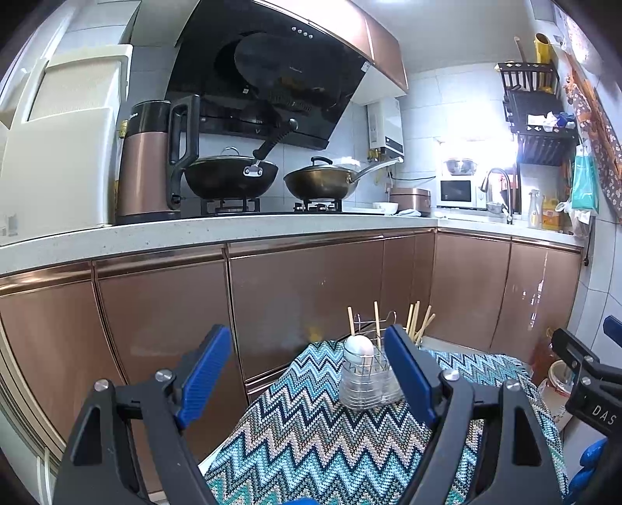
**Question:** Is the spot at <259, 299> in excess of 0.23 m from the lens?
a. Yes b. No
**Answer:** a.

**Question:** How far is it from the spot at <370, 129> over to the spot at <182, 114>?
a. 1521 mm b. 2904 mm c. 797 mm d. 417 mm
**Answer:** a.

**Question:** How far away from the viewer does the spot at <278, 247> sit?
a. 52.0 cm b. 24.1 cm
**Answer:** a.

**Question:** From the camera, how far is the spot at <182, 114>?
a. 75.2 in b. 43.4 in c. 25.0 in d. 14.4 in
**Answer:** d.

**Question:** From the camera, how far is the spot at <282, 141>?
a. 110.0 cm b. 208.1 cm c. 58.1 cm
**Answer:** a.

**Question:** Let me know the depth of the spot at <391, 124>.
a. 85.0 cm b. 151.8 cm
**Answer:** b.

